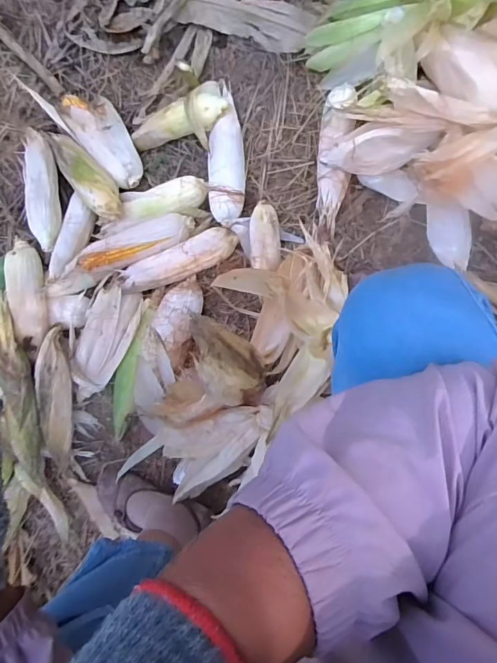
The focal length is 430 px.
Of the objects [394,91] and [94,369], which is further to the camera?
[94,369]

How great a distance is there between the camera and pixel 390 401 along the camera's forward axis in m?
0.216

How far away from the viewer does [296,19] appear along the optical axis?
2.631 feet

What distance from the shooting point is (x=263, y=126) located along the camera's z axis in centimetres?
81.1

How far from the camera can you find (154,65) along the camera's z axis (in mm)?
886

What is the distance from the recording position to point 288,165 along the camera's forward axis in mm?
807

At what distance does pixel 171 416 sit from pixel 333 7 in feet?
2.544

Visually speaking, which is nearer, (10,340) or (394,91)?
(394,91)

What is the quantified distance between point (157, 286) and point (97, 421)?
31.3 cm

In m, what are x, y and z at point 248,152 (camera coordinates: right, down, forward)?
(-0.001, -0.337, 0.807)

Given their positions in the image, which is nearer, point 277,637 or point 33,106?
point 277,637

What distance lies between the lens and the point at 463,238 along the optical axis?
708mm

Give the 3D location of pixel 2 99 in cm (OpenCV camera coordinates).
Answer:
(-55.1, -52.0, 95.9)

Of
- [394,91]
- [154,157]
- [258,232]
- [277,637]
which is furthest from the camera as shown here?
[154,157]

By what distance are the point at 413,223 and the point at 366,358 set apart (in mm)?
553

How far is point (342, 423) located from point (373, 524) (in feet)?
0.176

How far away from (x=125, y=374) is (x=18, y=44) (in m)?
0.789

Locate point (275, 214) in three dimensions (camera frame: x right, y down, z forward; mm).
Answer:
(50, -213, 778)

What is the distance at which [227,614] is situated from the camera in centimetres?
14.0

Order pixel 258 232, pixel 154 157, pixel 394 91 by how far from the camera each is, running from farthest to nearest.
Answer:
pixel 154 157, pixel 258 232, pixel 394 91

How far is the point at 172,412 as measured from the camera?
0.704 m

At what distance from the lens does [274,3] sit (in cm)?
80.6

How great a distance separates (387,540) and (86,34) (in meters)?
1.101
